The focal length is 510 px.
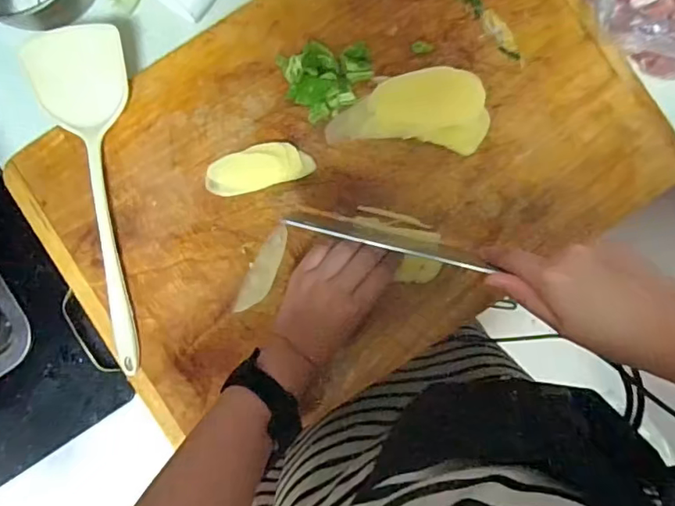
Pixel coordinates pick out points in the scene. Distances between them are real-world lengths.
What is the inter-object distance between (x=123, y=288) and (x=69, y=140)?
0.508ft

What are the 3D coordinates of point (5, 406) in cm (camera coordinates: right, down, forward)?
(-33.3, 15.3, 50.4)

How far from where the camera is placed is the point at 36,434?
508 millimetres

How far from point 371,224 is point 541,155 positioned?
0.583 feet

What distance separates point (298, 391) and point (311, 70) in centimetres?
29.0

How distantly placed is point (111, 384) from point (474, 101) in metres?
0.448

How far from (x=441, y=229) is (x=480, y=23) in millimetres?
201

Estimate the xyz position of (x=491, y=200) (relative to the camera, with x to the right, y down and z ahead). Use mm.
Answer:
(145, -51, 495)

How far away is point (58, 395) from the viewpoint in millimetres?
513

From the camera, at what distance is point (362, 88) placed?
0.477m

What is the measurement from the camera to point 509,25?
0.488 metres

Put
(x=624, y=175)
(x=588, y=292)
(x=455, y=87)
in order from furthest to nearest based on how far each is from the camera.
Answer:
(x=624, y=175)
(x=455, y=87)
(x=588, y=292)

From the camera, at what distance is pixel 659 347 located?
1.050 ft

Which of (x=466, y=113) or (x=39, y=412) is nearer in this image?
(x=466, y=113)

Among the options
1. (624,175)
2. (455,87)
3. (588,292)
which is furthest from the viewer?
(624,175)

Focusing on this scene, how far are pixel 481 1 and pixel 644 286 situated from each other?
0.307 metres

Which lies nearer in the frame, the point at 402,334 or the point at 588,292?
the point at 588,292

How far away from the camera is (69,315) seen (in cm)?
50.0

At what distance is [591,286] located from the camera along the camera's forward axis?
340mm

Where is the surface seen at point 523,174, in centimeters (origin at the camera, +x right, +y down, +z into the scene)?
(17.5, -7.6, 49.4)

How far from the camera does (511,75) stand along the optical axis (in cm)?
49.2

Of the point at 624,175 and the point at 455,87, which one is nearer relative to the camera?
the point at 455,87

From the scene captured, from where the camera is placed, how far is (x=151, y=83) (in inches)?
18.90
